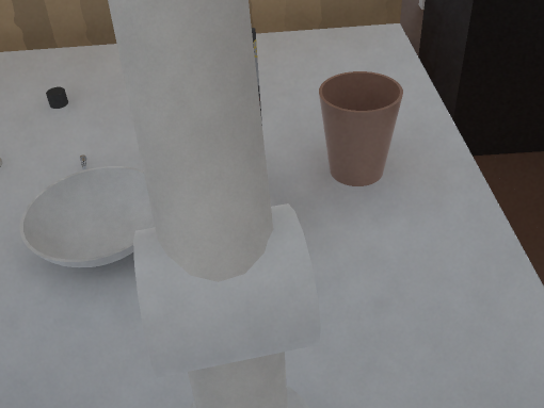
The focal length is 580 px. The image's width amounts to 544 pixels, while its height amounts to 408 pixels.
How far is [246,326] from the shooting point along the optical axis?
0.797 ft

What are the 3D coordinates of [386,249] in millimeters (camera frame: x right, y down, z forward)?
(102, 41, 523)

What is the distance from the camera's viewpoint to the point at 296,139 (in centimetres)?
66.4

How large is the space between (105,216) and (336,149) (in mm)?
239

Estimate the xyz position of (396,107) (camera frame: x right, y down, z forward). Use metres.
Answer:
(0.115, -0.090, 0.535)

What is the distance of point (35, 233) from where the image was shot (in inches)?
20.79

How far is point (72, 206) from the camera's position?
57.0 cm

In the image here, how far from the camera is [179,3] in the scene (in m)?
0.188

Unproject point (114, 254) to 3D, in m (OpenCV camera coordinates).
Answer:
(-0.133, 0.042, 0.484)

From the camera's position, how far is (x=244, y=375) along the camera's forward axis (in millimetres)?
275

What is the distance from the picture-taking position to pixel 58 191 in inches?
22.23

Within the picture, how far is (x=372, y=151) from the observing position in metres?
0.559

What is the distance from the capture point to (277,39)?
872mm
